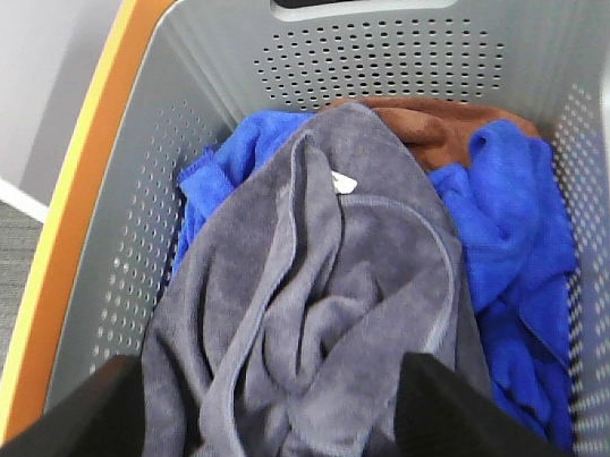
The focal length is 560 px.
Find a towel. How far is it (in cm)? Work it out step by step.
Location: (362, 250)
Opposite edges: (154, 312), (482, 356)
Size in the image = √((482 − 154)² + (356 − 312)²) = 331 px
True size ≈ 19.4 cm
Depth = focal length × true size ÷ size in the image = 560 × 19.4 ÷ 331 = 32.8 cm
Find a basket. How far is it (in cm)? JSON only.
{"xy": [384, 57], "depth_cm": 38.4}
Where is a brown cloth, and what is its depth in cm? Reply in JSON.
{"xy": [441, 119], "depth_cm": 40.4}
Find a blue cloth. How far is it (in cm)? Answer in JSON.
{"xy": [520, 227], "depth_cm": 31.7}
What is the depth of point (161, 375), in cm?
32.8
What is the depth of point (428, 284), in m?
0.29
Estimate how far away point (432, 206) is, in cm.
31.5
